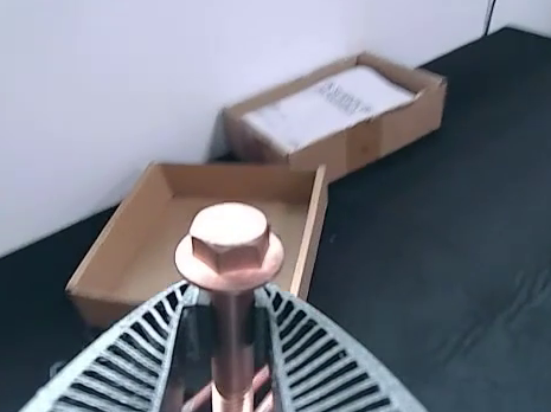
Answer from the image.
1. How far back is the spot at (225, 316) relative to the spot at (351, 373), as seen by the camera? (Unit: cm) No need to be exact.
2
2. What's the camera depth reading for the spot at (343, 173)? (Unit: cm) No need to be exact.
59
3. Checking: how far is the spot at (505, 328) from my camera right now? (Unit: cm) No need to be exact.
41
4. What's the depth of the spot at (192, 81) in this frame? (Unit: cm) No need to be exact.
59
